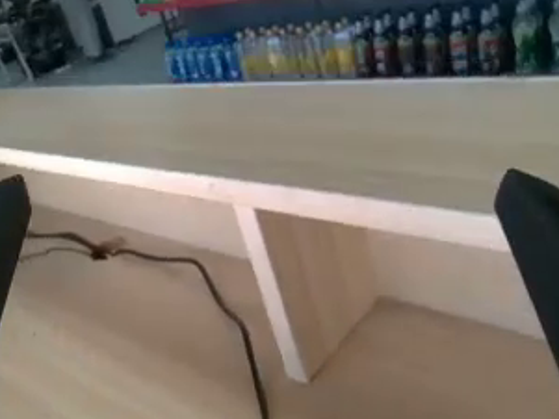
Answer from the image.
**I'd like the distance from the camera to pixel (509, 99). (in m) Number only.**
0.364

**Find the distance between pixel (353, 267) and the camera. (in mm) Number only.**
483

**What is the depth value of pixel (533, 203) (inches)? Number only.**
4.7

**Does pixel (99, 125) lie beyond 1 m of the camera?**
no

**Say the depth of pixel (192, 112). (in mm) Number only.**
501

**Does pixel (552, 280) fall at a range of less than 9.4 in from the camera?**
yes

